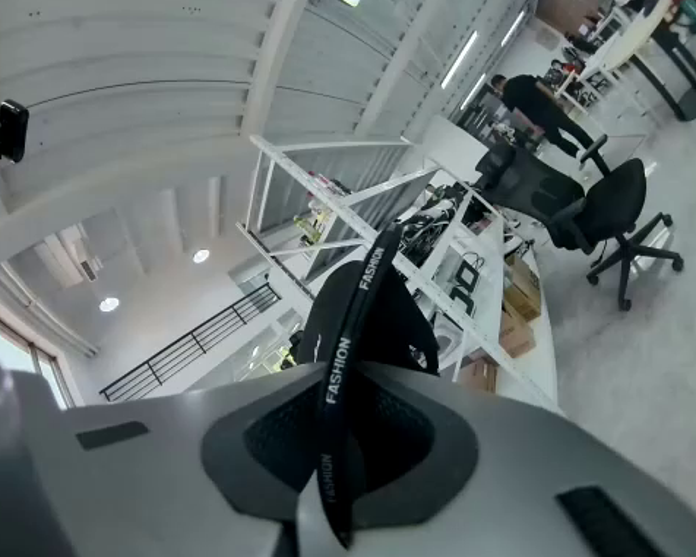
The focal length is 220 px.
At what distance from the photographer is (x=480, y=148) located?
4153 mm

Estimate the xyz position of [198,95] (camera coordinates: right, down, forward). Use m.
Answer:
(-1.096, -1.296, 1.095)

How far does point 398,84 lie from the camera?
101.82 inches

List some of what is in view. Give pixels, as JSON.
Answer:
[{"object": "strap", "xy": [341, 380]}, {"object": "black cap", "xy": [379, 307]}]

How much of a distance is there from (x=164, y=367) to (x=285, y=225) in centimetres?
637.4

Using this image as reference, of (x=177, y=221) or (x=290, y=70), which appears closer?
(x=290, y=70)

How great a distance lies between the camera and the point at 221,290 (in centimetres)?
682.3

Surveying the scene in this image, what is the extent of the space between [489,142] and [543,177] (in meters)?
5.91

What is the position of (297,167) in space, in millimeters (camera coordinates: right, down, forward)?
(-213, -464, 845)

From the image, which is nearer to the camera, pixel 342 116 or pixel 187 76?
pixel 187 76

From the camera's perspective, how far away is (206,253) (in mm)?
5961

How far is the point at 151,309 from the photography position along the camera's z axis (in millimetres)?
5336

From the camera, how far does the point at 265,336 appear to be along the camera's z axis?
7.14m

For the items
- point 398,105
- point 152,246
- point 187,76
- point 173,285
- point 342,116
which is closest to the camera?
point 187,76

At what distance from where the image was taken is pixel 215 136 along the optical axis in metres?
1.49

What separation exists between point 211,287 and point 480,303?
7.68 m

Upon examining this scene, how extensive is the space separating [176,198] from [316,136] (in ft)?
16.48

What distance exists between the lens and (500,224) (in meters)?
1.80
